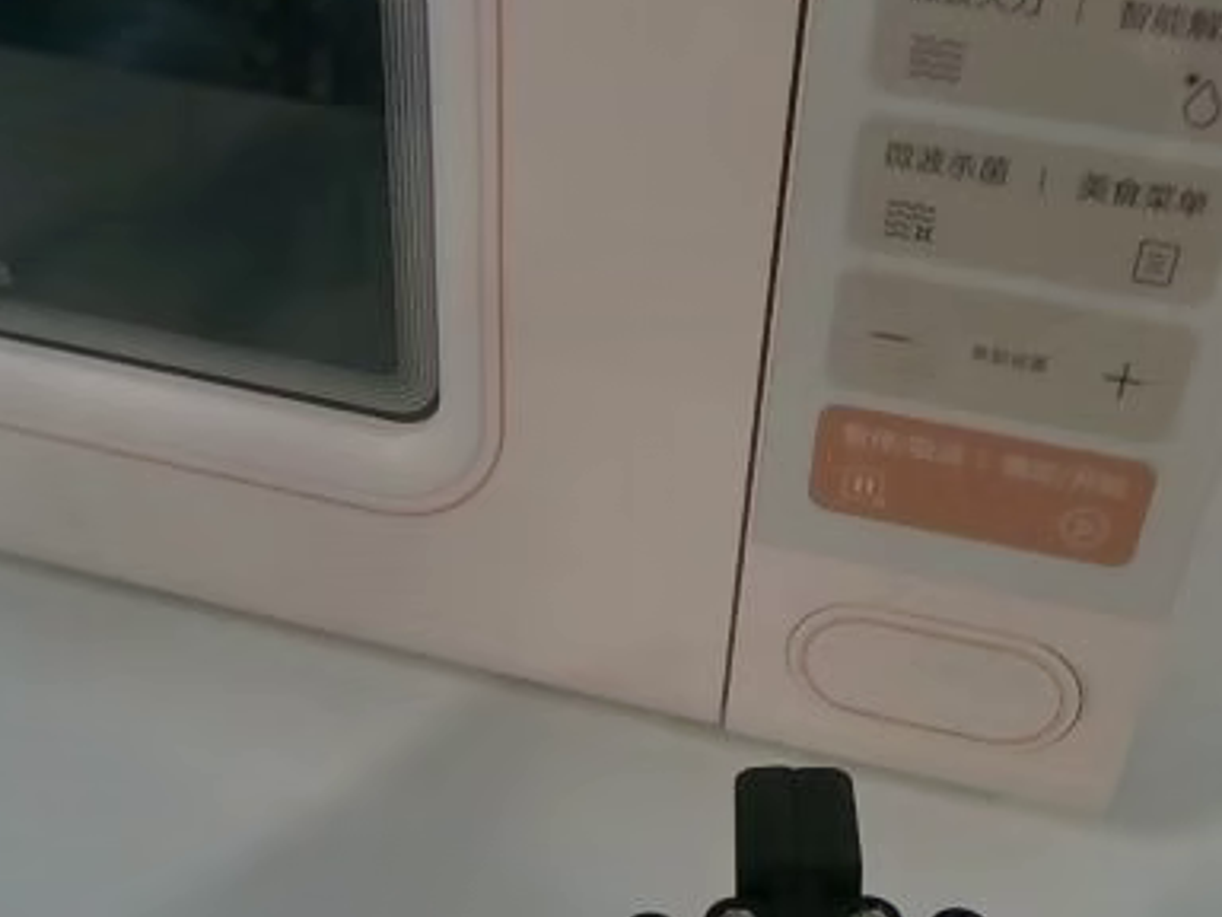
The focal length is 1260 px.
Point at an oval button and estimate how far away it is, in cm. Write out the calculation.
Pixel: (905, 670)
Edge pixels: (795, 645), (1081, 709)
Span in the image = √((1081 − 795)² + (709 − 645)²) = 293 px
Physical span ≈ 5.6 cm
Distance from the camera = focal length × physical span / span in the image = 1260 × 5.6 / 293 = 24.1 cm
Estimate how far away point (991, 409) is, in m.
0.212
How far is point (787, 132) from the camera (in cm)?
19.8
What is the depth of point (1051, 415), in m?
0.210
